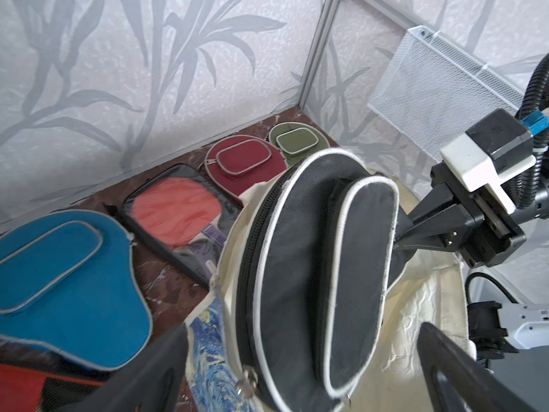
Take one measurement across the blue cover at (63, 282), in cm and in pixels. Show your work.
Real span ≈ 22.6 cm
Endpoints: (63, 210), (63, 356)
Span in the image = 356 - 210 = 146 px
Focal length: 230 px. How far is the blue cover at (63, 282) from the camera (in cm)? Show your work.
Distance = focal length × real span / span in the image = 230 × 22.6 / 146 = 35.6 cm
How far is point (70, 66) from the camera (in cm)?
35.1
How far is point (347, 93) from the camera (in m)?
0.77
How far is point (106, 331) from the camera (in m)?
0.35
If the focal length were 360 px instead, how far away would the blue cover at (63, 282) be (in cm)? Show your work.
Distance = focal length × real span / span in the image = 360 × 22.6 / 146 = 55.7 cm
